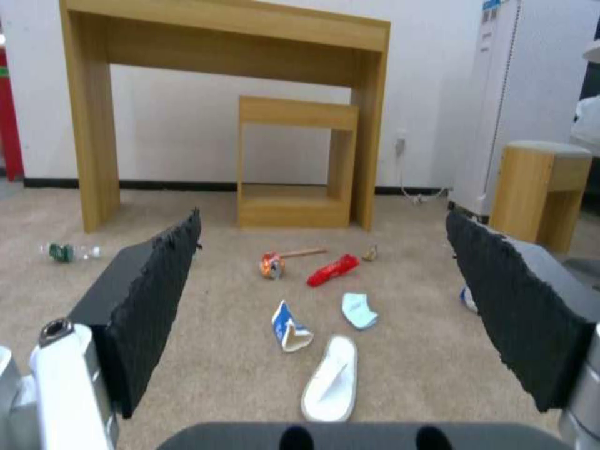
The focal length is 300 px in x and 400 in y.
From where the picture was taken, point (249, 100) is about 137 centimetres away.
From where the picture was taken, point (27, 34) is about 161 centimetres away.
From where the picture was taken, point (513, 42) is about 159 centimetres away.
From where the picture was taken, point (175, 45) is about 151 centimetres away.
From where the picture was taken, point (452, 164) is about 233 centimetres away.
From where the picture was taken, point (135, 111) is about 181 centimetres away.
